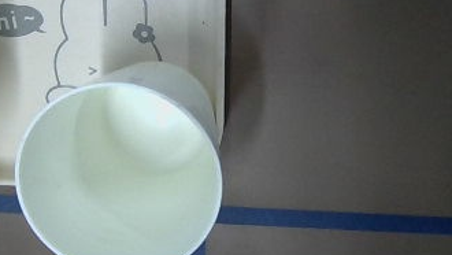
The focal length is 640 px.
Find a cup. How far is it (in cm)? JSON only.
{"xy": [118, 162], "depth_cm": 31.7}
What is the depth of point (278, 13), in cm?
30.9
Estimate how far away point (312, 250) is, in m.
0.335
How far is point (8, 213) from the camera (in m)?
0.331
